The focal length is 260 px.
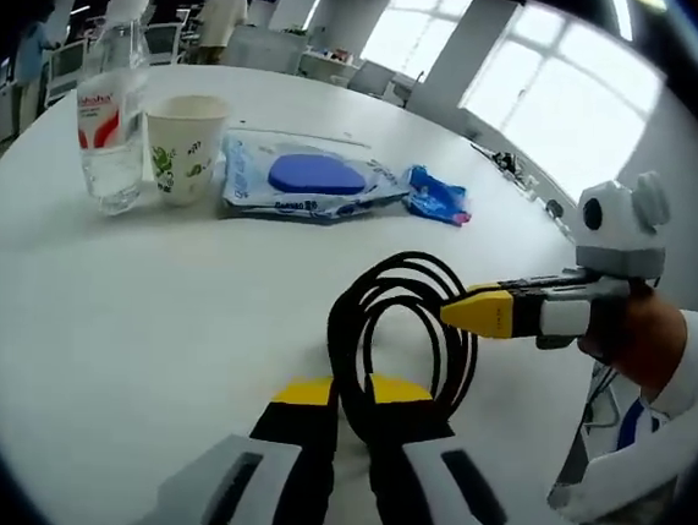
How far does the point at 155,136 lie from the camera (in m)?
0.129

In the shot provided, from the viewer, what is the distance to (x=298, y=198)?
229 mm

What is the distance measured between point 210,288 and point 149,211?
99 mm

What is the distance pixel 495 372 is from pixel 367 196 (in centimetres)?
21.8

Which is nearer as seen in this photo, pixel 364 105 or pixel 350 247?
pixel 350 247

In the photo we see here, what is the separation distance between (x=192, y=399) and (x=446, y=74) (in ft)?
10.802

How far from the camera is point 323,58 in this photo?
243.9cm

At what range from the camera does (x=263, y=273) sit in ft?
0.582

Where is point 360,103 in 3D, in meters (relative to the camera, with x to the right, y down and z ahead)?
(0.034, -0.522, 0.731)

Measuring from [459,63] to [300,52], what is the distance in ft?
6.732

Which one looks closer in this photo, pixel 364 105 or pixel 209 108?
pixel 209 108

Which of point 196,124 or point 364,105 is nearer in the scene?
point 196,124

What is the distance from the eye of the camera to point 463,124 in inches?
86.88

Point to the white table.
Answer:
(125,327)

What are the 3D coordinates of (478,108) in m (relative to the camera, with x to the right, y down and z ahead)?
(1.339, -1.603, 2.076)

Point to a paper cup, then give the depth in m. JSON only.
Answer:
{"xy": [183, 147], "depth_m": 0.144}

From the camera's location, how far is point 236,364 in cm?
12.9

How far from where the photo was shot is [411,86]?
2.650m

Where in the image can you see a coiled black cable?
(384, 273)

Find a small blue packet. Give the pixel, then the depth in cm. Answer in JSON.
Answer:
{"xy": [439, 196], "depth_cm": 37.3}

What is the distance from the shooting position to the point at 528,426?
6.52 inches

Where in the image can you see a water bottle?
(110,113)
